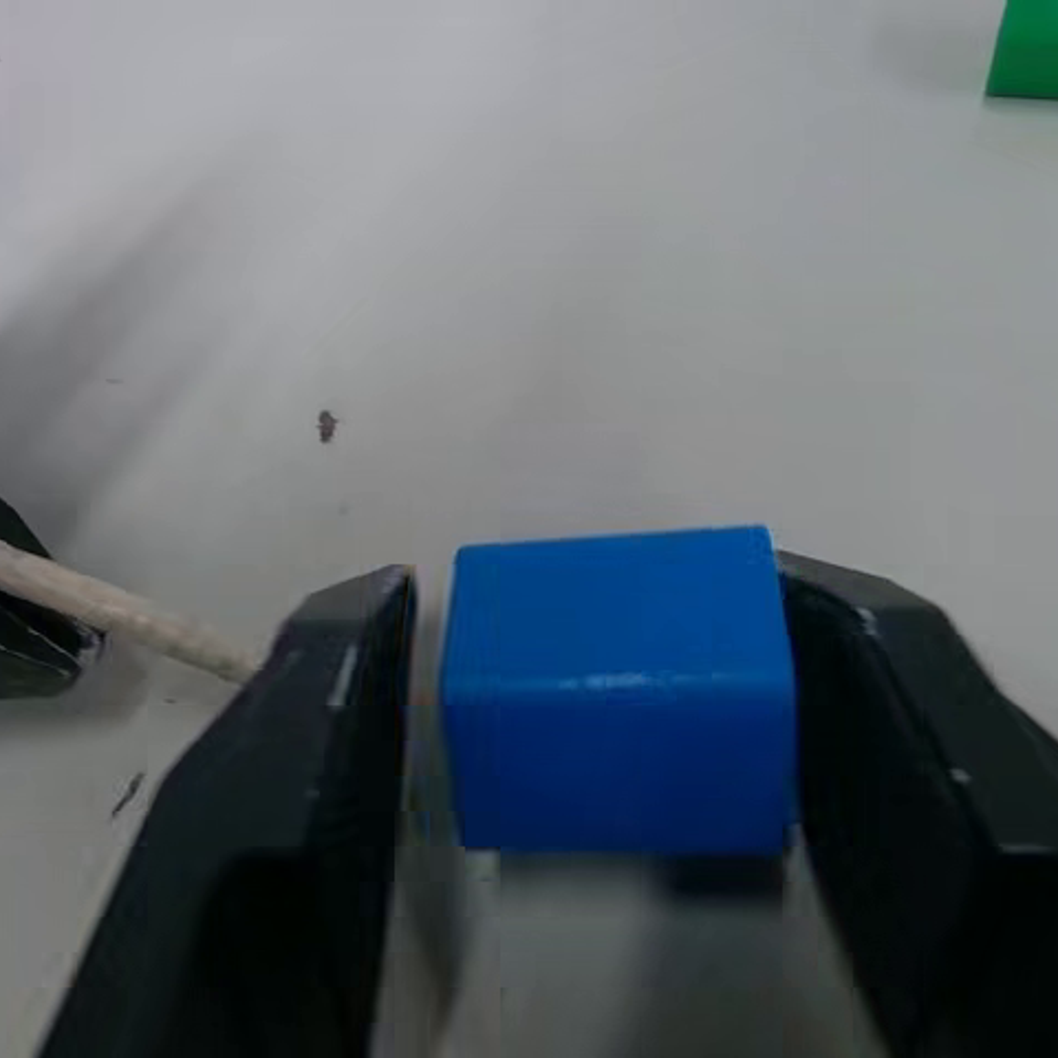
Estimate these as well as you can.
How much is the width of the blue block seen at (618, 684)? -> 31mm.
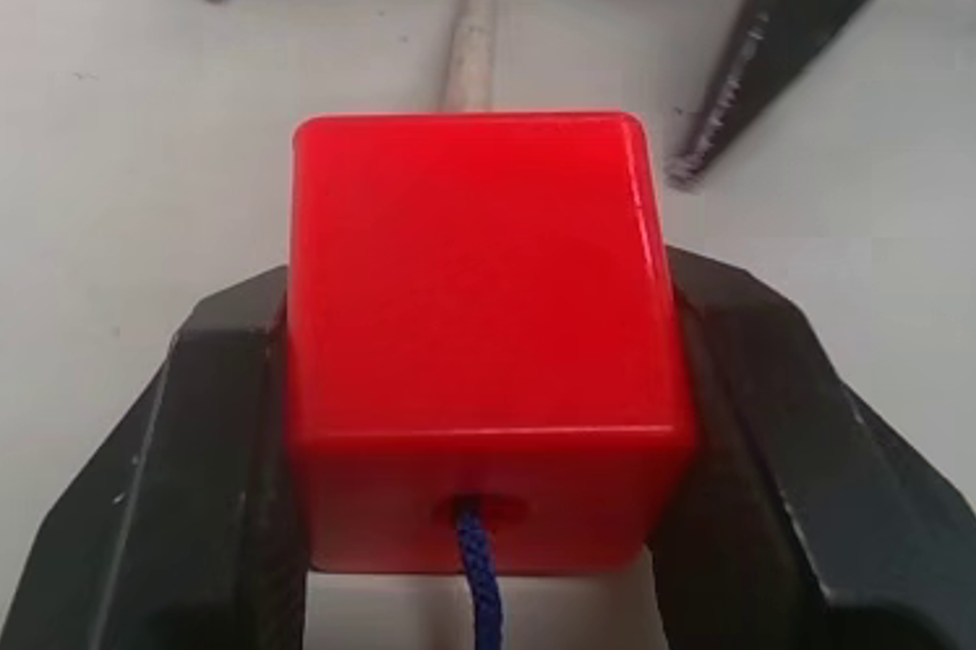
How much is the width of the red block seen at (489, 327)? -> 29mm.
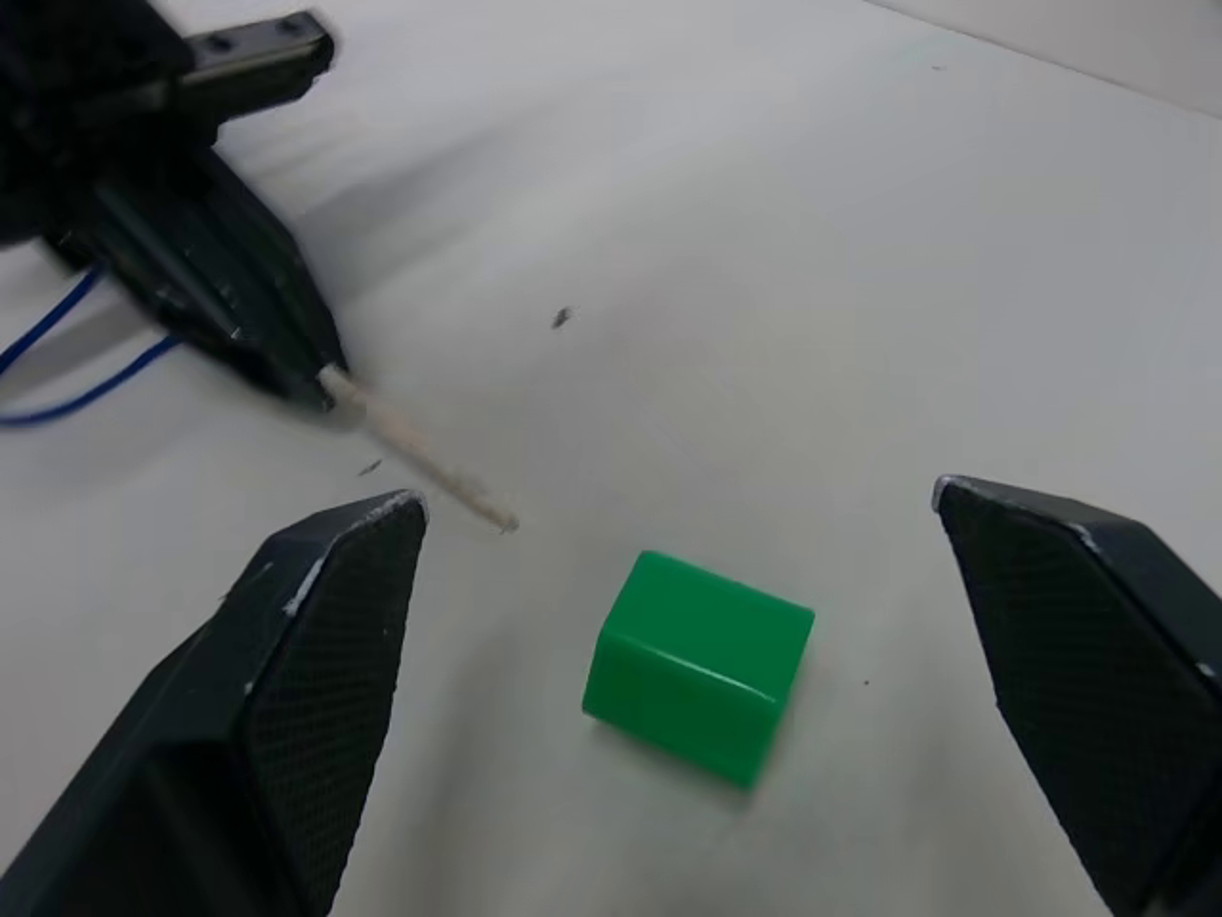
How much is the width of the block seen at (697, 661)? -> 29mm.
